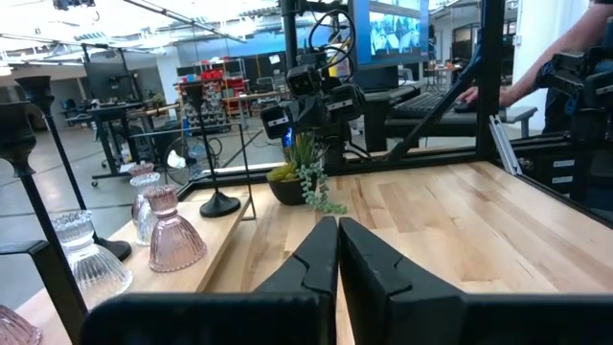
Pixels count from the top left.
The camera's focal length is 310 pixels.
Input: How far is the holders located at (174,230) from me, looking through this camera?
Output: ~0.38 metres
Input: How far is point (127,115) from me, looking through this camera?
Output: ~3.73 metres
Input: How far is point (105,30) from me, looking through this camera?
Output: ~4.11 metres
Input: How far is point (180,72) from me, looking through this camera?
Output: ~4.28 metres
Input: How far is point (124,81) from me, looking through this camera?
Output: ~3.82 metres
